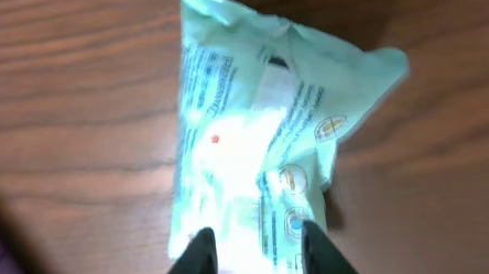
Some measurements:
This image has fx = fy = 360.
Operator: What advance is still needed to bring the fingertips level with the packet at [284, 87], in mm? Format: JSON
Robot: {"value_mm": 31}
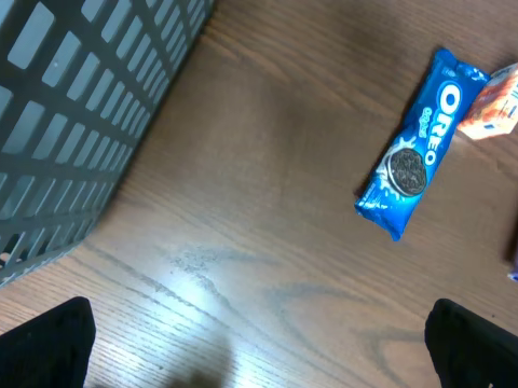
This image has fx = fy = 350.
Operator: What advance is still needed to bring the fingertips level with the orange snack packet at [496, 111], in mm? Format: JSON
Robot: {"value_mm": 254}
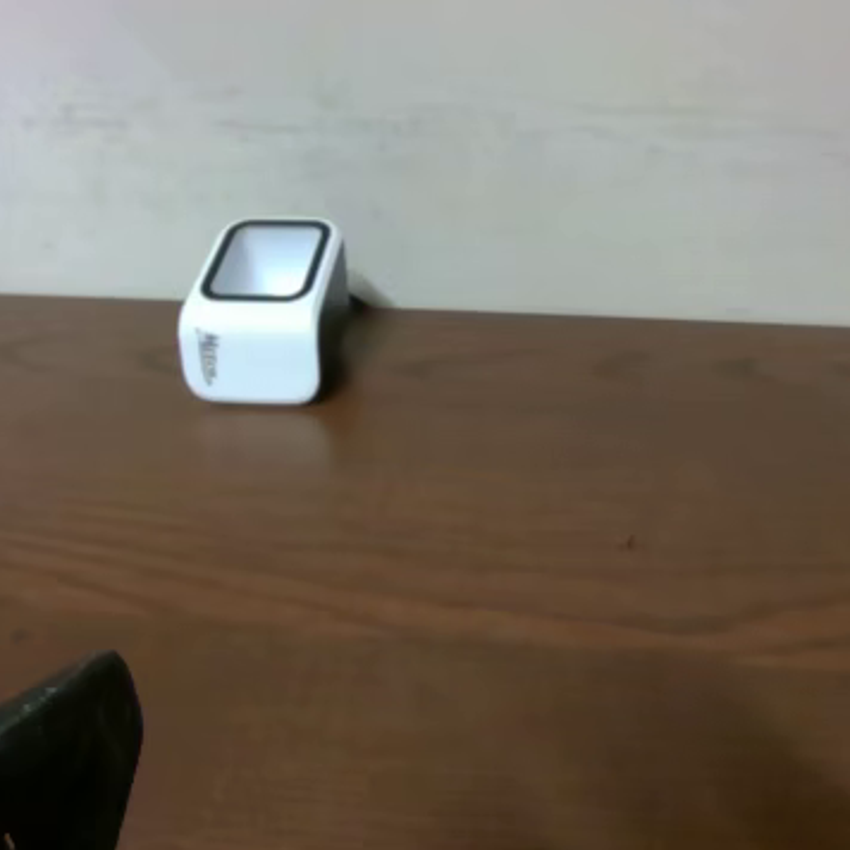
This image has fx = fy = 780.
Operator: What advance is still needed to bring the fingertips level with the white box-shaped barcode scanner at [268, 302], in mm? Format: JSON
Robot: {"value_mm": 380}
